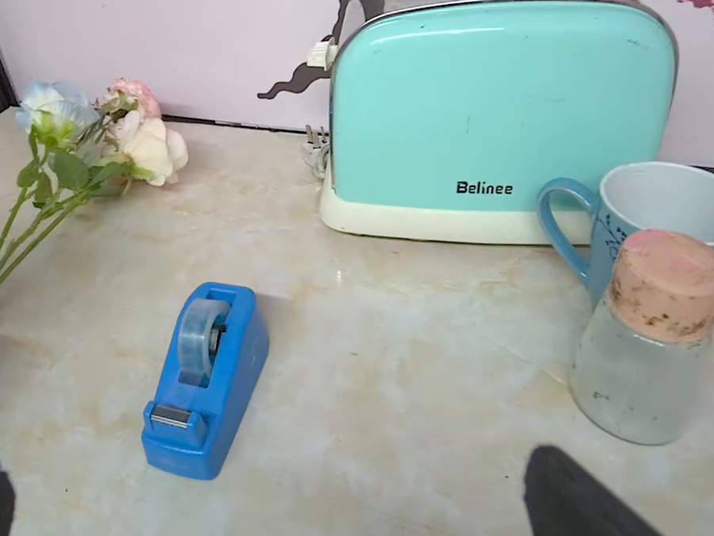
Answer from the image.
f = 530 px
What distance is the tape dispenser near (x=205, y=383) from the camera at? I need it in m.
0.364 m
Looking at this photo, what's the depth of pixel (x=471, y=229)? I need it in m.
0.478 m
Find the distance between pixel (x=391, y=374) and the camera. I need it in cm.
41.4 cm
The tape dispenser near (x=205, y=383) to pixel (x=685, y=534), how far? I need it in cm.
28.1 cm
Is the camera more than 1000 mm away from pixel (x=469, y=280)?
no
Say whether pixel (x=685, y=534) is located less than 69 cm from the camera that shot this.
yes
